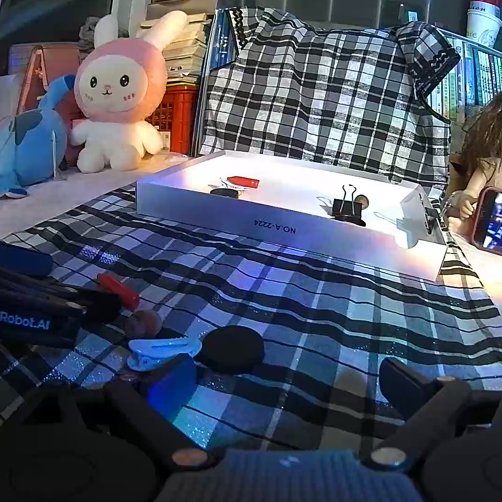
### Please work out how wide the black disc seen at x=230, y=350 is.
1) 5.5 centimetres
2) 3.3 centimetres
2

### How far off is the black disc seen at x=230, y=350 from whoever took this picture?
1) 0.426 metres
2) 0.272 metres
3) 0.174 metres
3

